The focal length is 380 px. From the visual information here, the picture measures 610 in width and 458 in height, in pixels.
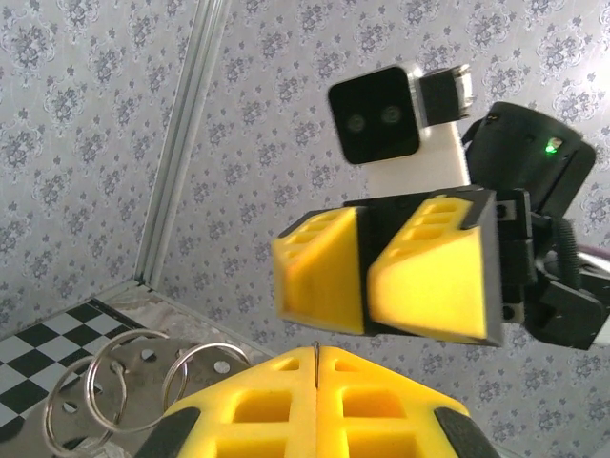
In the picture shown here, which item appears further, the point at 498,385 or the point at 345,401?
the point at 498,385

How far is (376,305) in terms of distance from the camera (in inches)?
4.18

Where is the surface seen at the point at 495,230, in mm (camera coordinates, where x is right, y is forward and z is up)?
(69, 139, 0)

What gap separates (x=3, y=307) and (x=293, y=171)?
20.64 inches

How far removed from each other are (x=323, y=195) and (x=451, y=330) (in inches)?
24.93

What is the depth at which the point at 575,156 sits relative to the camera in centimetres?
22.2

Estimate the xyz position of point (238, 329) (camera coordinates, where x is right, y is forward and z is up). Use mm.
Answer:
(-161, 850, -227)

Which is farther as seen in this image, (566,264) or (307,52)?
(307,52)

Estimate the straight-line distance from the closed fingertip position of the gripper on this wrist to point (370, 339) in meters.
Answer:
0.707

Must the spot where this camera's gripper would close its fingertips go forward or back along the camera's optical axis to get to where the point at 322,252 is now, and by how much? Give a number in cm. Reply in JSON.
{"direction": "forward", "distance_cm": 4.6}

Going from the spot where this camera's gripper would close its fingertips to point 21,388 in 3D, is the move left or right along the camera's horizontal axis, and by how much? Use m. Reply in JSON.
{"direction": "left", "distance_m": 0.358}

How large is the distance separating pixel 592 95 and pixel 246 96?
0.594 m

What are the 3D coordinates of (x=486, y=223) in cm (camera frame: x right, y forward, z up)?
(6.0, 12.7, 0.2)

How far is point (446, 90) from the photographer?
0.535 feet

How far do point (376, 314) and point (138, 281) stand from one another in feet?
2.810

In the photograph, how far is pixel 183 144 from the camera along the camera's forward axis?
0.775m

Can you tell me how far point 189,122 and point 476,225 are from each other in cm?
74.3

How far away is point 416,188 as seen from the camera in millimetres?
185

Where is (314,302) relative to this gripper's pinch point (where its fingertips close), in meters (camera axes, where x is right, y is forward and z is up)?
(0.000, 0.038, 0.009)

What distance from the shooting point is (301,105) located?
0.711m

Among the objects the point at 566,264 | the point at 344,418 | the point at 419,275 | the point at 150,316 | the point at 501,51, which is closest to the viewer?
the point at 344,418

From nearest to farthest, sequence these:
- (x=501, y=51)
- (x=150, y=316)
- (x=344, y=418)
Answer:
(x=344, y=418), (x=501, y=51), (x=150, y=316)

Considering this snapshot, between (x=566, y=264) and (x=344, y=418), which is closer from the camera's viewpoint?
(x=344, y=418)

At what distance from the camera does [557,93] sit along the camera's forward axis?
1.957ft

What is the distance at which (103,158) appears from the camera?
0.632m

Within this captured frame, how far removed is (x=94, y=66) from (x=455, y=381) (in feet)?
2.718

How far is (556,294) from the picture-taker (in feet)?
0.754
